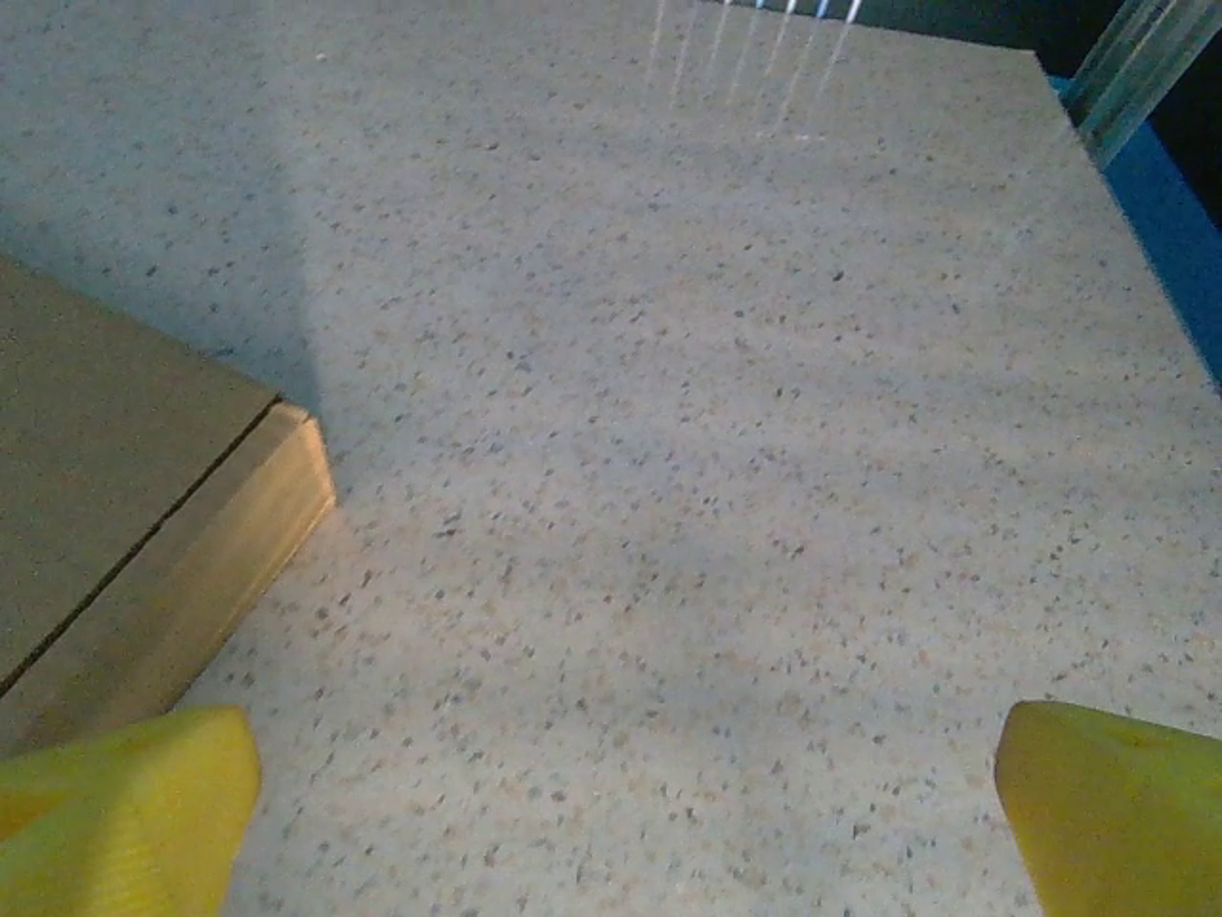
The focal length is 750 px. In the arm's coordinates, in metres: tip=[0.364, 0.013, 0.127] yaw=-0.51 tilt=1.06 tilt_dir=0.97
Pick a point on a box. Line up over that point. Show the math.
Box: pixel (167, 486)
Going straight down, the gripper lands at: (551, 857)
Gap right in the picture ≈ -0.094 m
Gap up in the picture ≈ 0.068 m
Picture right, in the arm's axes = (cos(yaw), sin(yaw)) = (cos(-0.51), sin(-0.51)) = (0.873, -0.488)
Picture up, in the arm's axes = (-sin(yaw), cos(yaw)) = (0.488, 0.873)
Move = gap right · picture right + gap up · picture up = -0.094 · (0.873, -0.488) + 0.068 · (0.488, 0.873) = (-0.049, 0.105) m
New position = tip + move = (0.364, 0.013) + (-0.049, 0.105) = (0.315, 0.118) m
Distance to move = √((-0.049)² + 0.105²) = 0.116 m
Already lined up (within 0.02 m)? 0.116 ≥ 0.02, so no
